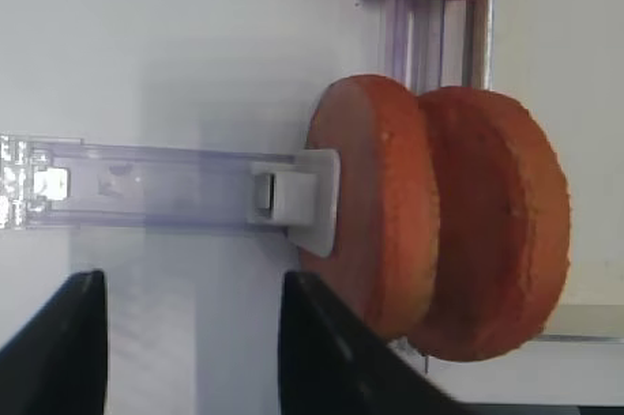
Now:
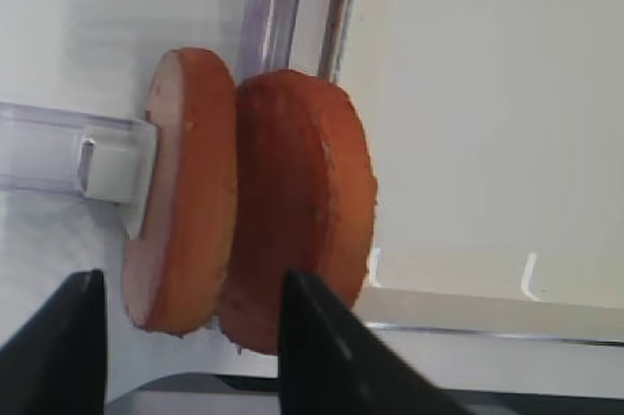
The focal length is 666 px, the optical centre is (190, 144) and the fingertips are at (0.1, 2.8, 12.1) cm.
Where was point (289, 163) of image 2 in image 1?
[470, 170]
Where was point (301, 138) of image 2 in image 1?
[482, 143]
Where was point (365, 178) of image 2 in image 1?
[555, 174]
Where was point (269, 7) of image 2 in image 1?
[407, 39]
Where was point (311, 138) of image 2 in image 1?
[493, 141]
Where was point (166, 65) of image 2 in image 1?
[335, 94]
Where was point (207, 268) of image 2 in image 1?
[419, 267]
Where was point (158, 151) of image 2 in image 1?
[343, 170]
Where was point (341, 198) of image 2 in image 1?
[535, 192]
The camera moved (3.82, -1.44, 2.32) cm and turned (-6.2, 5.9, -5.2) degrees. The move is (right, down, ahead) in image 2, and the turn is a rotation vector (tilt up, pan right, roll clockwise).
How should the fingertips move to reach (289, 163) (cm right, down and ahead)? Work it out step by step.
Same point in image 1: (470, 170)
Lens distortion: small
Corrected for the turn = (470, 170) rotated by (6.2, -5.9, 5.2) degrees = (392, 120)
Disparity in x = 392 - 289 = 103 px
Pixels from centre = 392 - 190 = 202 px
Depth = (focal length × move right - pixels from centre × move ahead) / disparity = (666 × 3.82 - 202 × 2.32) / 103 = (2544.12 - 468.64) / 103 = 2075.48 / 103 = 20.2 cm
Right of the camera = (x - centre x) × depth / focal length = (289 - 190) × 20.2 / 666 = 3.0 cm
Down from the camera = (y - centre y) × depth / focal length = (163 - 144) × 20.2 / 666 = 0.6 cm
Offset = (right, down, depth) - fingertips = (3.0, 0.6, 20.2) - (0.1, 2.8, 12.1) = (2.9, -2.2, 8.1) cm
Would the fingertips close on that exact spot? no
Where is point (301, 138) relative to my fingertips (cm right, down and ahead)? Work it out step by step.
Same point in image 1: (482, 143)
Lens distortion: small
Corrected for the turn = (482, 143) rotated by (6.2, -5.9, 5.2) degrees = (407, 95)
Disparity in x = 407 - 301 = 106 px
Pixels from centre = 407 - 190 = 217 px
Depth = (focal length × move right - pixels from centre × move ahead) / disparity = (666 × 3.82 - 217 × 2.32) / 106 = (2544.12 - 503.44) / 106 = 2040.68 / 106 = 19.3 cm
Right of the camera = (x - centre x) × depth / focal length = (301 - 190) × 19.3 / 666 = 3.2 cm
Down from the camera = (y - centre y) × depth / focal length = (138 - 144) × 19.3 / 666 = -0.2 cm
Offset = (right, down, depth) - fingertips = (3.2, -0.2, 19.3) - (0.1, 2.8, 12.1) = (3.1, -3.0, 7.2) cm
Would the fingertips close on that exact spot? no
